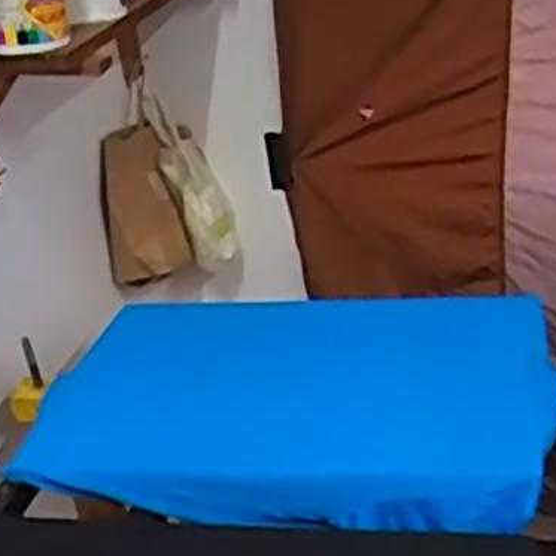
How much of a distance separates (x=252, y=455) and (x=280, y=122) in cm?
86.2

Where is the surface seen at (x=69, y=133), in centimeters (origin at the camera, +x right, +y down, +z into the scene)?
(-33.9, -23.5, 172.3)

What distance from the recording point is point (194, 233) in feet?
6.51

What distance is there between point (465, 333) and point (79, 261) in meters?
0.70

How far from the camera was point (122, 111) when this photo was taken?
1867 mm

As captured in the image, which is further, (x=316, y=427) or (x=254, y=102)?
(x=254, y=102)

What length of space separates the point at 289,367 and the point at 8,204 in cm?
49.8

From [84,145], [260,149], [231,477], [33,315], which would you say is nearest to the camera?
[231,477]

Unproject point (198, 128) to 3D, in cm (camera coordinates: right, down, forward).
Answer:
(-14.8, -28.0, 198.2)

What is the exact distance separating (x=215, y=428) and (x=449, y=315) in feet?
1.19

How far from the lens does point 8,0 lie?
1.25 meters

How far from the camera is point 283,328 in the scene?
1455 mm

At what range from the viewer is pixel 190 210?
6.444ft

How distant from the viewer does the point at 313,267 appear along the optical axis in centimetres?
202.7

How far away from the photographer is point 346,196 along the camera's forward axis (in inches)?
74.16

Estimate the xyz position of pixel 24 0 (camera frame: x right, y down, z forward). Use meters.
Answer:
(-0.298, -0.327, 1.254)

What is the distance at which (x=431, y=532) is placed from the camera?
106.6 centimetres

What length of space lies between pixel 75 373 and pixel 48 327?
220 mm

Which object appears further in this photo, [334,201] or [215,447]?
[334,201]

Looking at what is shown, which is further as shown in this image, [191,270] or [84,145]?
[191,270]

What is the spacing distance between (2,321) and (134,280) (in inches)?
14.60

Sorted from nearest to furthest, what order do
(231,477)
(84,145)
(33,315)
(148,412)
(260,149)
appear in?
(231,477)
(148,412)
(33,315)
(84,145)
(260,149)

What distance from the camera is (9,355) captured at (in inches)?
61.24
